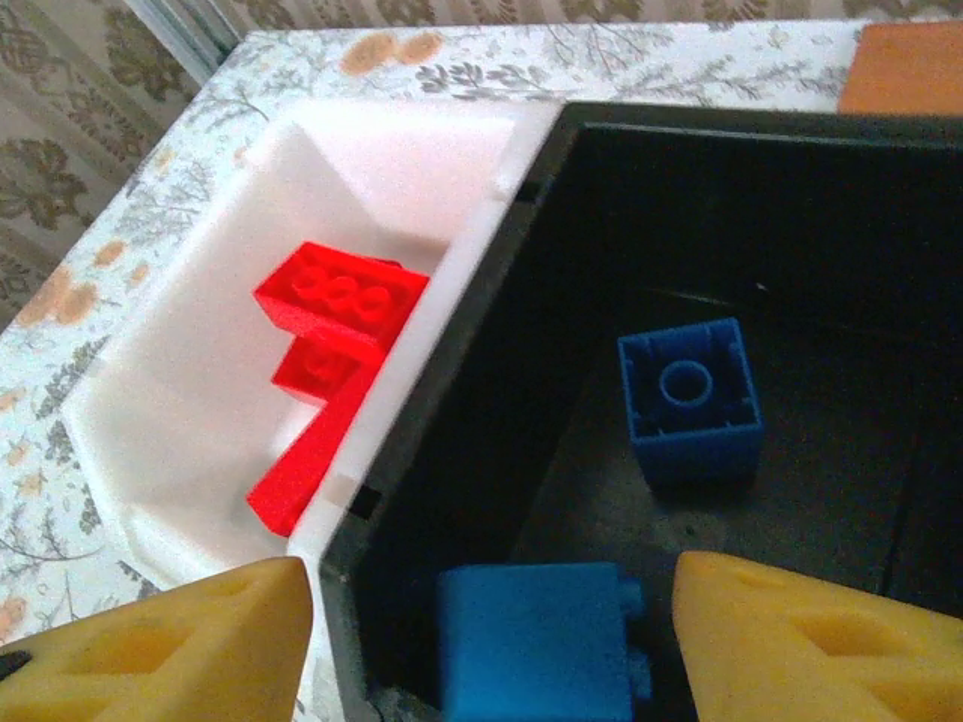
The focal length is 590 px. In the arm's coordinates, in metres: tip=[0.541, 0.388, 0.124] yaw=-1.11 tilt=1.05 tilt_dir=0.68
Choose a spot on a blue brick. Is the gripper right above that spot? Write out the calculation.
Blue brick: pixel (686, 376)
Going straight down, the gripper lands at: (568, 626)
Error right in the image ≈ 0.036 m
Error up in the image ≈ 0.059 m
Image right, in the arm's axes = (cos(yaw), sin(yaw)) = (cos(-1.11), sin(-1.11)) = (0.445, -0.896)
Image up, in the arm's axes = (-sin(yaw), cos(yaw)) = (0.896, 0.445)
Move = error right × image right + error up × image up = 0.036 × (0.445, -0.896) + 0.059 × (0.896, 0.445) = (0.069, -0.006) m
New position = tip + move = (0.541, 0.388) + (0.069, -0.006) = (0.610, 0.382) m
Distance to move = √(0.069² + (-0.006)²) = 0.069 m
Lined up (within 0.02 m)? 0.069 ≥ 0.02, so no
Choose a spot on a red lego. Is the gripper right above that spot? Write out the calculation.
Red lego: pixel (312, 372)
Going straight down, the gripper lands at: (568, 626)
Error right in the image ≈ -0.099 m
Error up in the image ≈ 0.102 m
Image right, in the arm's axes = (cos(yaw), sin(yaw)) = (cos(-1.11), sin(-1.11)) = (0.445, -0.896)
Image up, in the arm's axes = (-sin(yaw), cos(yaw)) = (0.896, 0.445)
Move = error right × image right + error up × image up = -0.099 × (0.445, -0.896) + 0.102 × (0.896, 0.445) = (0.047, 0.134) m
New position = tip + move = (0.541, 0.388) + (0.047, 0.134) = (0.588, 0.522) m
Distance to move = √(0.047² + 0.134²) = 0.142 m
Lined up (within 0.02 m)? 0.142 ≥ 0.02, so no
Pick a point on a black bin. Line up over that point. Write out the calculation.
Black bin: pixel (804, 226)
Going straight down, the gripper lands at: (568, 626)
Error right in the image ≈ 0.073 m
Error up in the image ≈ 0.088 m
Image right, in the arm's axes = (cos(yaw), sin(yaw)) = (cos(-1.11), sin(-1.11)) = (0.445, -0.896)
Image up, in the arm's axes = (-sin(yaw), cos(yaw)) = (0.896, 0.445)
Move = error right × image right + error up × image up = 0.073 × (0.445, -0.896) + 0.088 × (0.896, 0.445) = (0.111, -0.026) m
New position = tip + move = (0.541, 0.388) + (0.111, -0.026) = (0.652, 0.362) m
Distance to move = √(0.111² + (-0.026)²) = 0.114 m
Lined up already (within 0.02 m)? 0.114 ≥ 0.02, so no
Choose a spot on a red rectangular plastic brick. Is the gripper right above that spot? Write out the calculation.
Red rectangular plastic brick: pixel (349, 301)
Going straight down, the gripper lands at: (568, 626)
Error right in the image ≈ -0.069 m
Error up in the image ≈ 0.111 m
Image right, in the arm's axes = (cos(yaw), sin(yaw)) = (cos(-1.11), sin(-1.11)) = (0.445, -0.896)
Image up, in the arm's axes = (-sin(yaw), cos(yaw)) = (0.896, 0.445)
Move = error right × image right + error up × image up = -0.069 × (0.445, -0.896) + 0.111 × (0.896, 0.445) = (0.069, 0.111) m
New position = tip + move = (0.541, 0.388) + (0.069, 0.111) = (0.610, 0.499) m
Distance to move = √(0.069² + 0.111²) = 0.131 m
Lined up (within 0.02 m)? 0.131 ≥ 0.02, so no
